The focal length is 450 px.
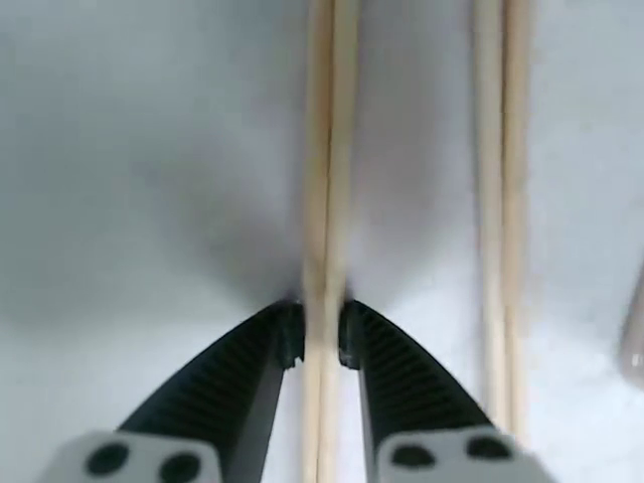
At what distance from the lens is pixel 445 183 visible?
130 millimetres

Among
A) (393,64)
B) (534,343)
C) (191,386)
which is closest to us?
(191,386)

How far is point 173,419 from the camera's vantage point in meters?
0.086

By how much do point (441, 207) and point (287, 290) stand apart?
51mm

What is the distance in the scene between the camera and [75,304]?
134 millimetres

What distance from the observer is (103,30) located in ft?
0.362

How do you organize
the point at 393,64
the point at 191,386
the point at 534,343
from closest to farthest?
the point at 191,386, the point at 393,64, the point at 534,343

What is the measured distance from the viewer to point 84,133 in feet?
0.387

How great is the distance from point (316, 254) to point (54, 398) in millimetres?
97

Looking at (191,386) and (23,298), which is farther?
(23,298)

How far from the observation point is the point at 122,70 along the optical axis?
113mm

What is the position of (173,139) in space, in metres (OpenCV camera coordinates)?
(-0.042, -0.027, 0.119)

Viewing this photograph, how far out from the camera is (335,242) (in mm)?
131

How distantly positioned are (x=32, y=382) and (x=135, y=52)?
0.106m

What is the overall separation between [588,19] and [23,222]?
159 millimetres

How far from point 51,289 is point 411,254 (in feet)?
0.347

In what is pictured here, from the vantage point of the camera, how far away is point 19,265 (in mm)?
129

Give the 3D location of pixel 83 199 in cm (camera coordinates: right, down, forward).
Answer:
(-6.8, -1.1, 12.4)

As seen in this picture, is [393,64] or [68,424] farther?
[68,424]

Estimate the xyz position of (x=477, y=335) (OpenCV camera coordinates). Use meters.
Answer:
(0.047, 0.030, 0.147)

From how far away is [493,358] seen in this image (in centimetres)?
14.8

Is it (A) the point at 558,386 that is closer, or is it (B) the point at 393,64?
(B) the point at 393,64

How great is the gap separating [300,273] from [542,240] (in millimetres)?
73
